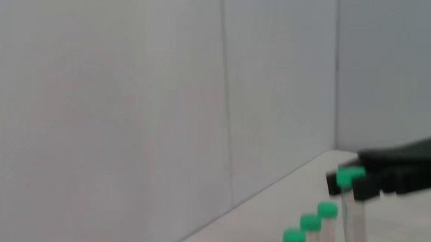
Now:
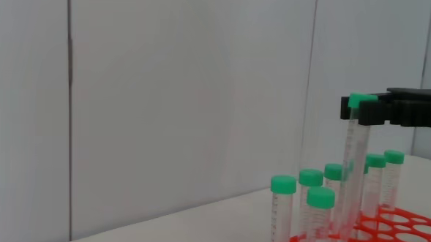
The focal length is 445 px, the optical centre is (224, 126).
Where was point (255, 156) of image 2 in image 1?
[183, 203]
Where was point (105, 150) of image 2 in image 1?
out of view
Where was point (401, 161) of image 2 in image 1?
[335, 215]
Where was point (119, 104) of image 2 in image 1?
[15, 204]
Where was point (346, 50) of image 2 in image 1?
[262, 68]
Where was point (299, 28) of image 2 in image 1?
[211, 60]
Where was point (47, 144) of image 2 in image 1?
out of view
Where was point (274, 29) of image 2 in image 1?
[185, 68]
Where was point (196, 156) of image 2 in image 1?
[118, 226]
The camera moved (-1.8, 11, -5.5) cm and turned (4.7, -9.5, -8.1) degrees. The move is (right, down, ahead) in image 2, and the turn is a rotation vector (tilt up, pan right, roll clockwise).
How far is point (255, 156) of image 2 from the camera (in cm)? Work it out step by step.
Same point in image 1: (183, 203)
Lens distortion: small
Without the rotation = (183, 203) rotated by (-4.7, 9.5, 8.1) degrees = (243, 239)
Shift in y = 239 - 156 = 83 px
Pixels from centre = 239 - 126 = 113 px
Depth = (focal length * move down - pixels from centre * move ahead) / shift = (445 * 11 - 113 * (-5.5)) / 83 = (4895 - (-621.5)) / 83 = 5516.5 / 83 = 66.5 cm
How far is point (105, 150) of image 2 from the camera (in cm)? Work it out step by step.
Same point in image 1: out of view, so can't triangulate
Estimated depth: about 50.2 cm
